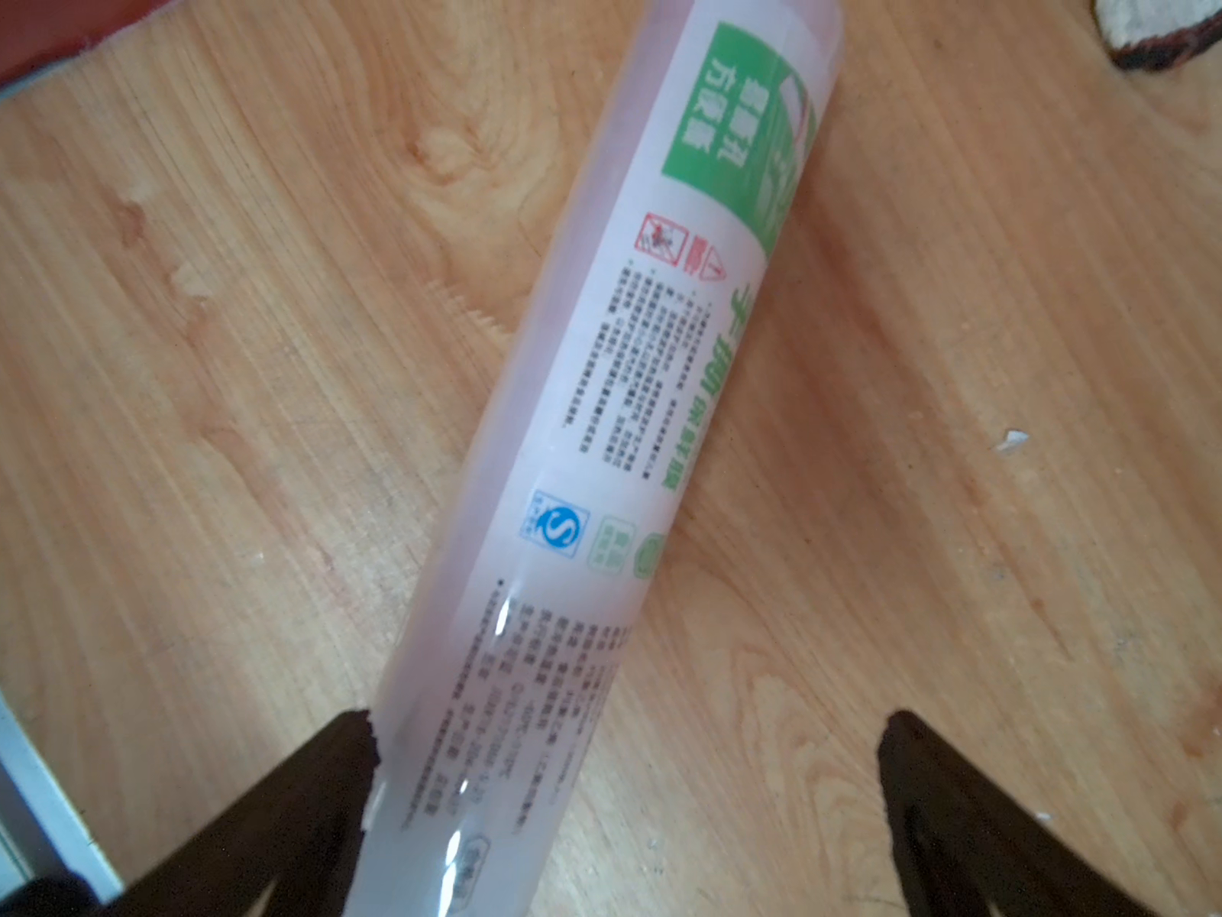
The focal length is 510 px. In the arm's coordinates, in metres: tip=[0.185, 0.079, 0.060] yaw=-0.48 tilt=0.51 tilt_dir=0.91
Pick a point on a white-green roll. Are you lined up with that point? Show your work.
White-green roll: at (593, 413)
Where the gripper would land: (600, 641)
Gap right in the image: about -0.004 m
Gap up in the image: about 0.056 m
Image right, in the arm's axes = (cos(yaw), sin(yaw)) = (cos(-0.48), sin(-0.48)) = (0.887, -0.462)
Image up, in the arm's axes = (-sin(yaw), cos(yaw)) = (0.462, 0.887)
Move = gap right * image right + gap up * image up = -0.004 * (0.887, -0.462) + 0.056 * (0.462, 0.887) = (0.022, 0.052) m
New position = tip + move = (0.185, 0.079) + (0.022, 0.052) = (0.207, 0.131) m
Distance to move = sqrt(0.022^2 + 0.052^2) = 0.056 m
Lined up (within 0.02 m)? 0.056 >= 0.02, so no
